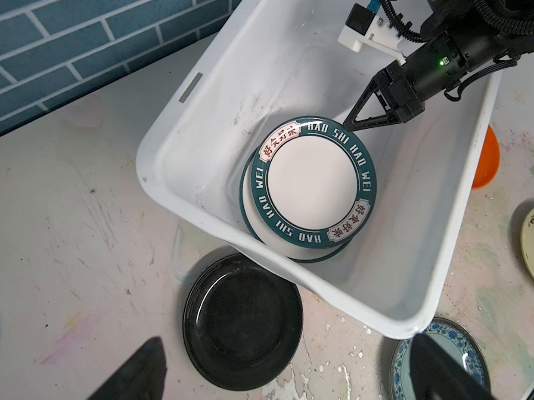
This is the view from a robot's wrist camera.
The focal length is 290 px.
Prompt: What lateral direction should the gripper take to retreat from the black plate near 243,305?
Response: right

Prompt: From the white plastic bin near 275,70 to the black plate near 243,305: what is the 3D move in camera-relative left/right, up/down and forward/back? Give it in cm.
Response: 3.7 centimeters left, then 31.7 centimeters down, then 9.2 centimeters back

